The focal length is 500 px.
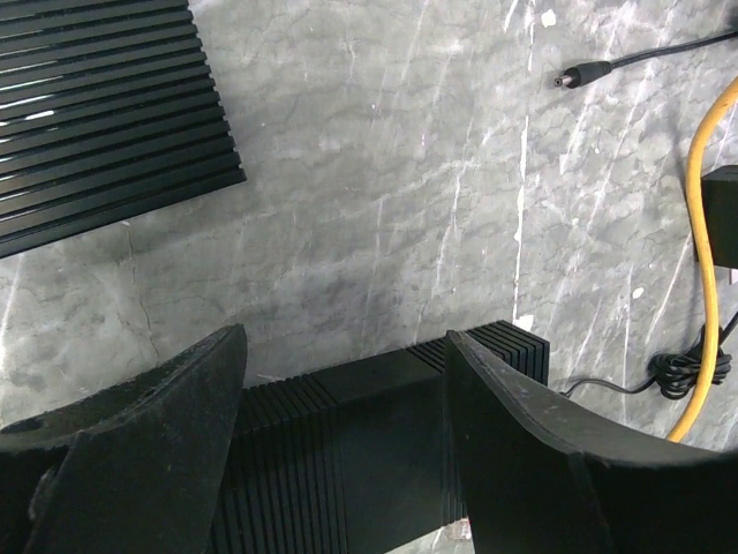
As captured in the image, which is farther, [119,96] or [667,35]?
[667,35]

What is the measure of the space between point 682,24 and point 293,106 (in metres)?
0.195

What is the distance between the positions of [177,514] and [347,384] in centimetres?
7.7

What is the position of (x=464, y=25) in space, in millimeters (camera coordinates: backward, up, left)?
(-177, 89, -34)

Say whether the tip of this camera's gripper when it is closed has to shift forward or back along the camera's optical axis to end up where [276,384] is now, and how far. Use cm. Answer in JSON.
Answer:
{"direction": "forward", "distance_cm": 1.9}

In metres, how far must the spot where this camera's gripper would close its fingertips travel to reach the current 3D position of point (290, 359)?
0.032

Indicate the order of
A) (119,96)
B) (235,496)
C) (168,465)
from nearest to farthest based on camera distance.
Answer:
(168,465)
(119,96)
(235,496)

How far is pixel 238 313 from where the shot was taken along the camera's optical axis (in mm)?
160

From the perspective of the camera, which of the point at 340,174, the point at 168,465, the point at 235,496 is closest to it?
the point at 168,465

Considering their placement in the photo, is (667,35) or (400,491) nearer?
(400,491)

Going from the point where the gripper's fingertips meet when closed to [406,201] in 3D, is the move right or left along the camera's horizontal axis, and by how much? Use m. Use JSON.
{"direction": "right", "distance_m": 0.021}

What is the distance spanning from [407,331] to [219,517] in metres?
0.091

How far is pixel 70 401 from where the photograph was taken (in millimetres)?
142

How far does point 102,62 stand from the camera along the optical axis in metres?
0.107

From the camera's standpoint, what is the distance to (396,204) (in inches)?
7.04

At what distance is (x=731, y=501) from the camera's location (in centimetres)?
3.8

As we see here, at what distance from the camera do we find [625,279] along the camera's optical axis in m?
0.249

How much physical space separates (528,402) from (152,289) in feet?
0.363

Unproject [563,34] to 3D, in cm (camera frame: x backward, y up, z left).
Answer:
(-19.8, 9.7, -7.7)

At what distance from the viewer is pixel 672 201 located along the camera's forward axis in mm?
254

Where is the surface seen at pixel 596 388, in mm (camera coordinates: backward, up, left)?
(-257, -58, -118)

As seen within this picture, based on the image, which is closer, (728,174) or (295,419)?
(295,419)

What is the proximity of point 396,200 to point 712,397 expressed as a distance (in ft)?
0.889

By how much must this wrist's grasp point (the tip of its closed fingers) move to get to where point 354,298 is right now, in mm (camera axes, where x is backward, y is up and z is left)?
(-30, 11, -2)

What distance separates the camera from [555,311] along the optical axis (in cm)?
23.0

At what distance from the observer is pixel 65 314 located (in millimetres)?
137
